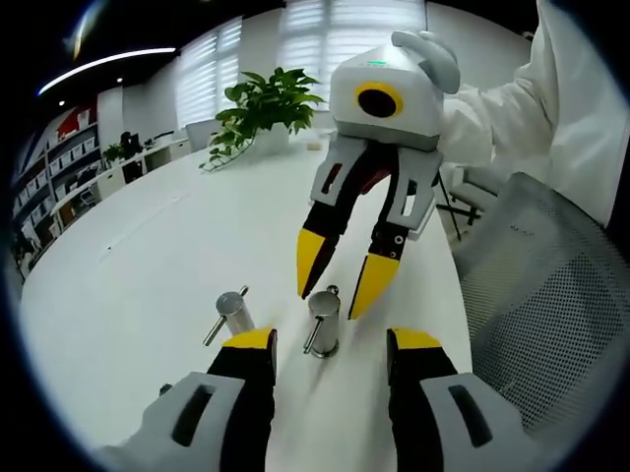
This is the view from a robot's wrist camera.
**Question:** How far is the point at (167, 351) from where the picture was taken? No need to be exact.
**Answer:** 13 centimeters

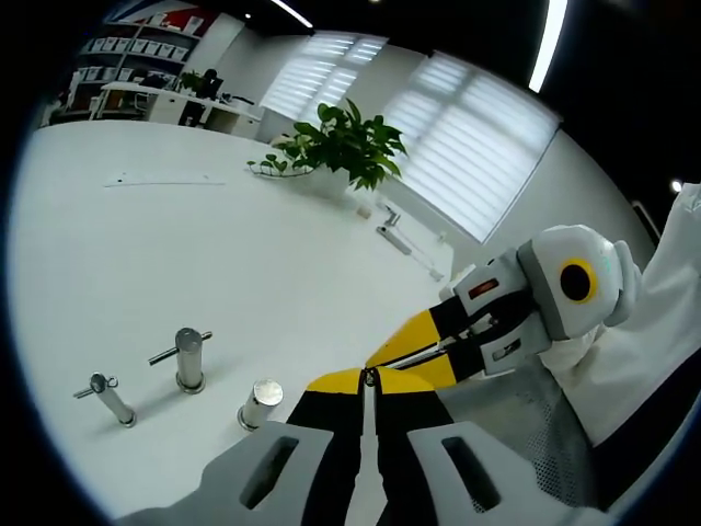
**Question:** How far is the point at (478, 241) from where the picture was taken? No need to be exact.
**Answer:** 210 centimeters

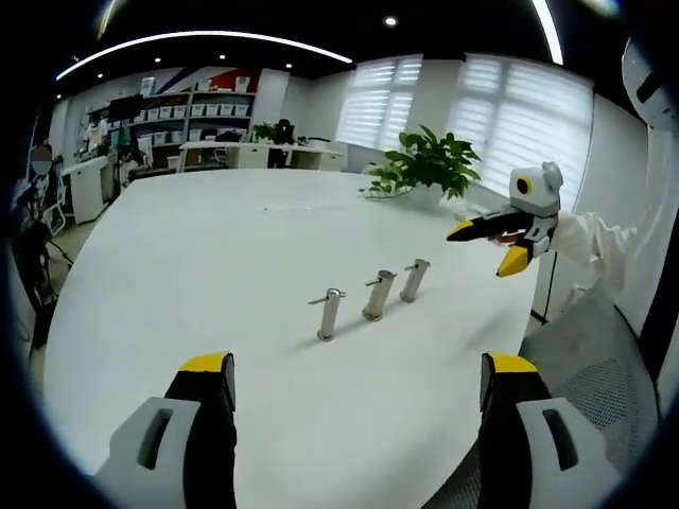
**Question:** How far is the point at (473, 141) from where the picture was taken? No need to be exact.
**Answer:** 203 centimeters

